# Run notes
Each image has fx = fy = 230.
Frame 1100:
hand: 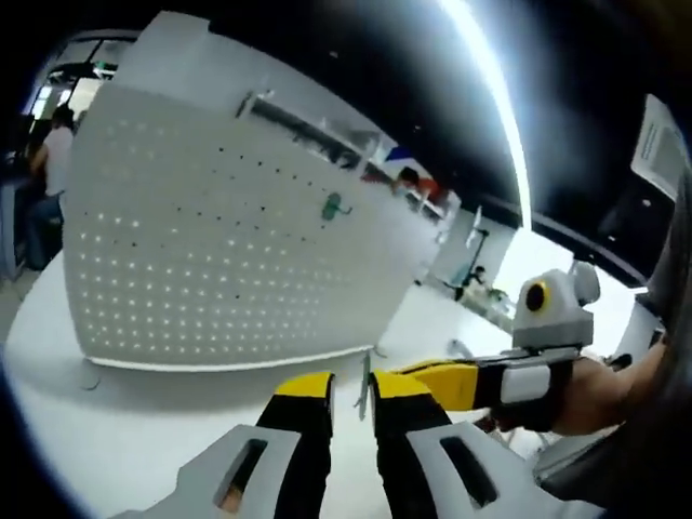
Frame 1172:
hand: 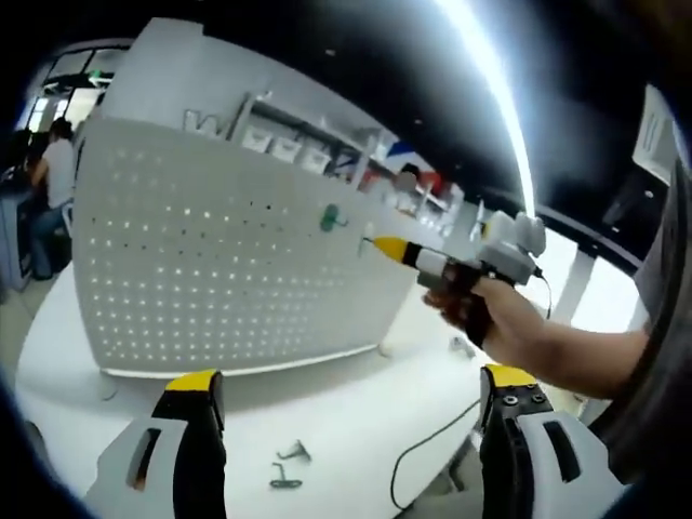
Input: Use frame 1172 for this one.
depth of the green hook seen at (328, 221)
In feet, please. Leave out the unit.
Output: 1.2
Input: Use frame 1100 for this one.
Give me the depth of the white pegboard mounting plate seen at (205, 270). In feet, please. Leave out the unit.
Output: 0.8
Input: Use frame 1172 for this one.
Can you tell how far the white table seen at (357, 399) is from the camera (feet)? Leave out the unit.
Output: 1.4
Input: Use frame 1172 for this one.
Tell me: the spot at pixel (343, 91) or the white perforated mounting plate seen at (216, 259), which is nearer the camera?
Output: white perforated mounting plate seen at (216, 259)
